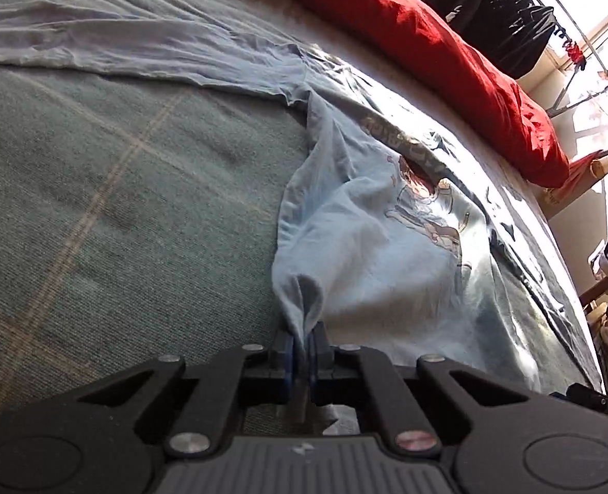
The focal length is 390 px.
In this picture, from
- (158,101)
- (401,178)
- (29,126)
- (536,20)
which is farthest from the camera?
(536,20)

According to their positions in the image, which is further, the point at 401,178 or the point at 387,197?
the point at 401,178

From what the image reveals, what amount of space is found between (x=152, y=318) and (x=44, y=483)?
0.129m

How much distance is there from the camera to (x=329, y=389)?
9.4 centimetres

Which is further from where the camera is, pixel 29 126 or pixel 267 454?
pixel 29 126

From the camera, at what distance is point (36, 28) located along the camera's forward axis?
0.701 ft

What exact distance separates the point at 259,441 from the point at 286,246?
0.568 ft

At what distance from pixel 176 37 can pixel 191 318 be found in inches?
10.62

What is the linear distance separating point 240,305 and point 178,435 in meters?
0.140

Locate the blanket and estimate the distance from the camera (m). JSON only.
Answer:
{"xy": [74, 201], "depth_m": 0.174}

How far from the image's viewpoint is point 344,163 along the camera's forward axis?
331mm

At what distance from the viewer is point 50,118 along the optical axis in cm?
18.7

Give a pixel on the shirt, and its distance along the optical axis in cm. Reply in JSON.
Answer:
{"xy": [373, 252], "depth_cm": 24.5}

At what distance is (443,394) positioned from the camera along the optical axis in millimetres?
77

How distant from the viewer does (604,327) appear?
0.998 meters

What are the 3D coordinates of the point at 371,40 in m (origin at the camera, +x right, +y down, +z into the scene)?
(0.141, -0.428, 0.712)

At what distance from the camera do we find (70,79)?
0.215 m

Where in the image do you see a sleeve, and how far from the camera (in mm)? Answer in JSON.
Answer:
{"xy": [100, 46], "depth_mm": 247}

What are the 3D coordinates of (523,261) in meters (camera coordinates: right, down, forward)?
(0.335, 0.023, 0.520)

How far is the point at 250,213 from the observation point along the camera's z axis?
24.8 cm
